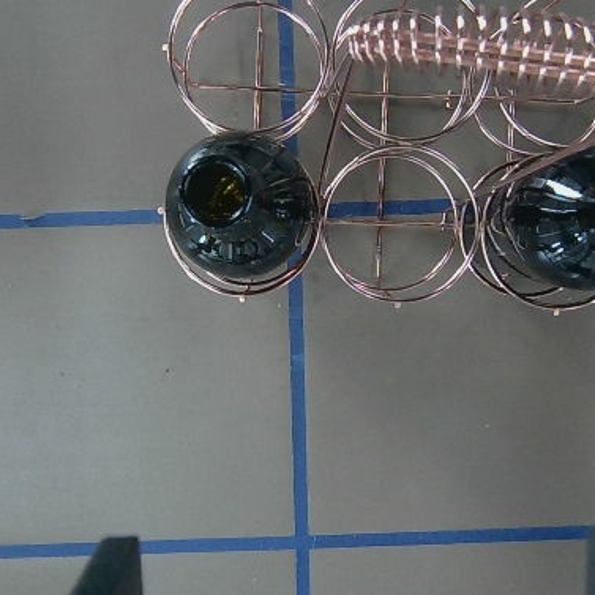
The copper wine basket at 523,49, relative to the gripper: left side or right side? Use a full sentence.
Compared with the jaws, the copper wine basket at 523,49 is off to the right.
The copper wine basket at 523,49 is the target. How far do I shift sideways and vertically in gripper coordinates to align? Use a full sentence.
Aligning the claw with the copper wine basket at 523,49 in the gripper's own frame takes 1.7 in right and 4.5 in up.
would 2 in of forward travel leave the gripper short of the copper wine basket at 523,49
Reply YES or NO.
NO
